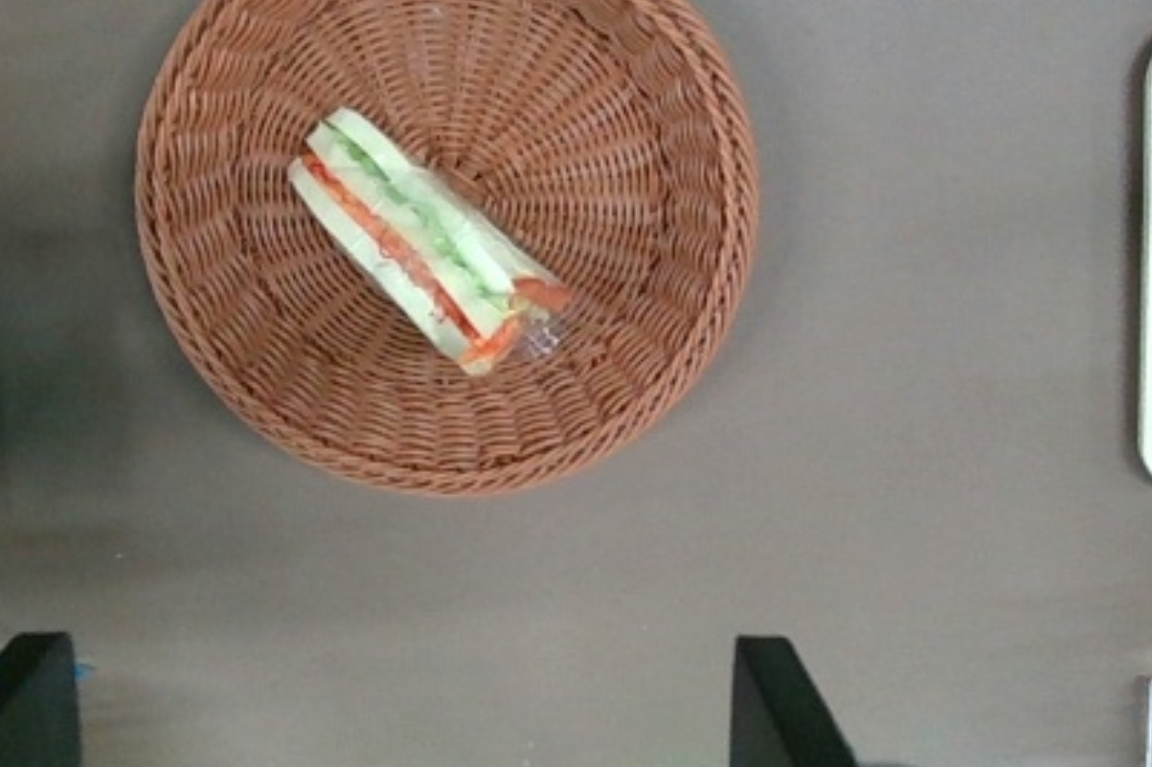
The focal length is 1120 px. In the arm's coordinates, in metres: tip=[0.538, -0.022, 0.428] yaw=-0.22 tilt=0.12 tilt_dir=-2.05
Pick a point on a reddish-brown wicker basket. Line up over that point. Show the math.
Reddish-brown wicker basket: at (524, 53)
Spot straight below the gripper: (491, 169)
Gap right in the image ≈ 0.017 m
Gap up in the image ≈ 0.057 m
Image right, in the arm's axes = (cos(yaw), sin(yaw)) = (cos(-0.22), sin(-0.22)) = (0.976, -0.218)
Image up, in the arm's axes = (-sin(yaw), cos(yaw)) = (0.218, 0.976)
Move = gap right × image right + gap up × image up = 0.017 × (0.976, -0.218) + 0.057 × (0.218, 0.976) = (0.029, 0.052) m
Goal = tip + move = (0.538, -0.022) + (0.029, 0.052) = (0.567, 0.030) m
Distance to move = √(0.029² + 0.052²) = 0.060 m
Lined up already (within 0.02 m)? 0.060 ≥ 0.02, so no
